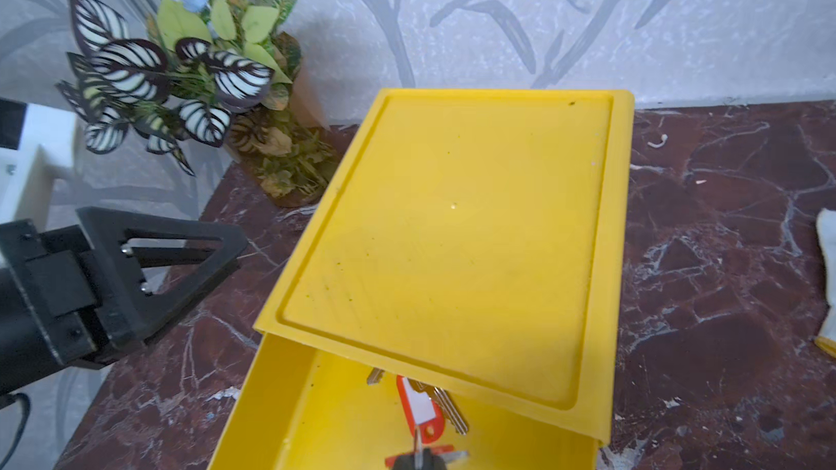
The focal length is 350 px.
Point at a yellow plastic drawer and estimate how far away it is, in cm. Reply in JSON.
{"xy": [452, 275], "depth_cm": 19.1}
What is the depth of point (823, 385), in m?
0.310
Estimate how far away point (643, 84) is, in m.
0.515
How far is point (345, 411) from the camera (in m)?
0.238
